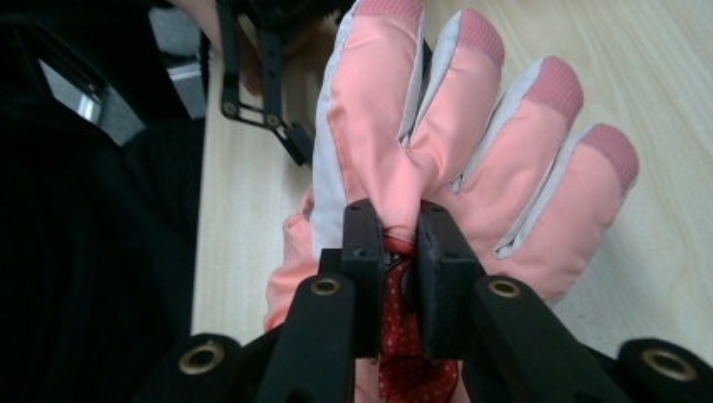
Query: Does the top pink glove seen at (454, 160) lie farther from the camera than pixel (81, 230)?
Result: no
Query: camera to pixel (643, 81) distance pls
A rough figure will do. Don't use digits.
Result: twenty-one centimetres
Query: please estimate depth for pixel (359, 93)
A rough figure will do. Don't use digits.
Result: ten centimetres
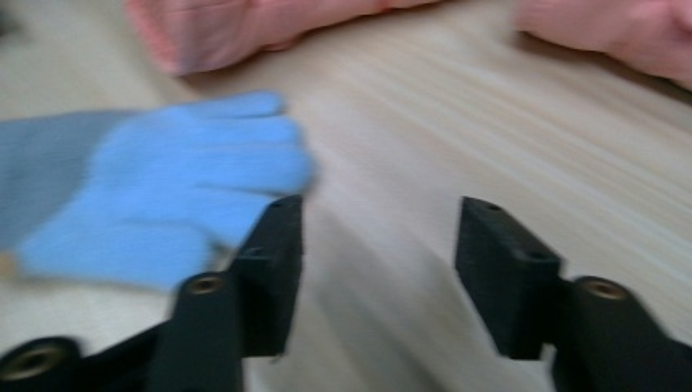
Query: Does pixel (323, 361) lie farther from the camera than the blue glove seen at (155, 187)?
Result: no
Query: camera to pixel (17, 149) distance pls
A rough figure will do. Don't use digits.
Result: fourteen centimetres
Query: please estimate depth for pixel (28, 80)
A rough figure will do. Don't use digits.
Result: seventeen centimetres
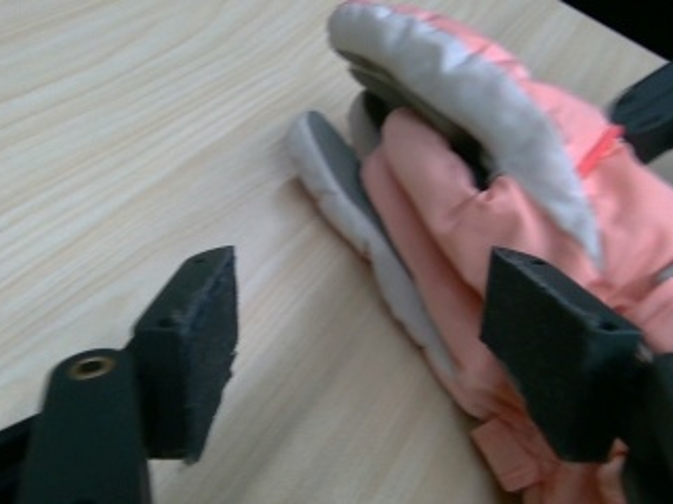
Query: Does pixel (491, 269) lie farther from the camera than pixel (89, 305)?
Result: no
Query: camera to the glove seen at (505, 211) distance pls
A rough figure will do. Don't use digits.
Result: thirteen centimetres
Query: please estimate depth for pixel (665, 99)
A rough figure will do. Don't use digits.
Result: sixteen centimetres
